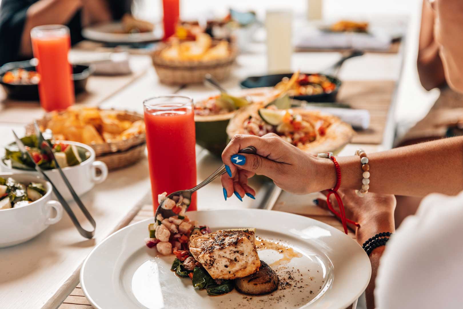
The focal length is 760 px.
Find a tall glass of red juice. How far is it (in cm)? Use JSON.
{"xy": [171, 145], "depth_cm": 100.1}
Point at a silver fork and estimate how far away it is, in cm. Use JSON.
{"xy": [197, 187], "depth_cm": 96.8}
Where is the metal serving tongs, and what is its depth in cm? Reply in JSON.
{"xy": [58, 195], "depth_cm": 100.4}
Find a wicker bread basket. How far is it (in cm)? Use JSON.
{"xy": [111, 148], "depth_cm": 117.3}
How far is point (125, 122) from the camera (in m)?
1.273
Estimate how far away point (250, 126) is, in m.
1.129
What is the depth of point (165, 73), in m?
1.649
